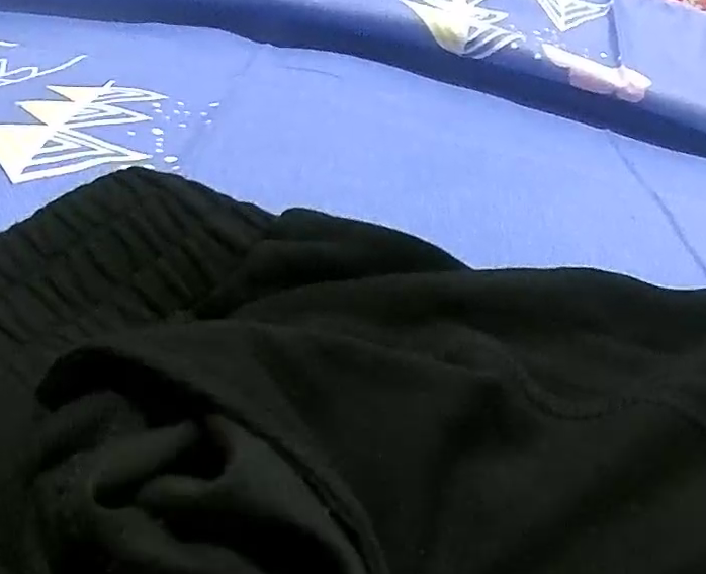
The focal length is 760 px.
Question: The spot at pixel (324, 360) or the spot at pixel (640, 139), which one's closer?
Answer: The spot at pixel (324, 360) is in front.

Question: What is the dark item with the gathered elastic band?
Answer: Black shorts or pants

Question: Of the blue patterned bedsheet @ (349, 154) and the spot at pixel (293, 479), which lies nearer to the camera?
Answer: The spot at pixel (293, 479) is closer to the camera.

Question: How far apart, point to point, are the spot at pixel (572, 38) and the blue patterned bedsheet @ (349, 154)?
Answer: Roughly 28 centimetres.

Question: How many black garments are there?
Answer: One

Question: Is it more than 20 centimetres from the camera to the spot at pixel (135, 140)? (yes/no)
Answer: yes

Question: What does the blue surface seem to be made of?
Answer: Woven fabric

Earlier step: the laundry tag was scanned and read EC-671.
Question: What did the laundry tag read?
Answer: The laundry tag read EC-671.

